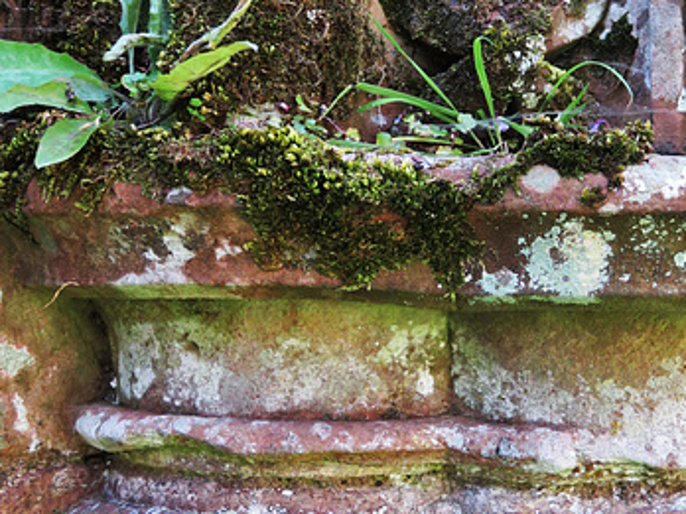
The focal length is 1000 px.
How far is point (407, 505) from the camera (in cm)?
39.4
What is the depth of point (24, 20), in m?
0.405
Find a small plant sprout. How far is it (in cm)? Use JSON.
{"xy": [483, 121], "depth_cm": 38.5}
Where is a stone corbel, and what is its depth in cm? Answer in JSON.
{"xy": [446, 465], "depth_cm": 40.2}
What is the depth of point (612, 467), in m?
0.391
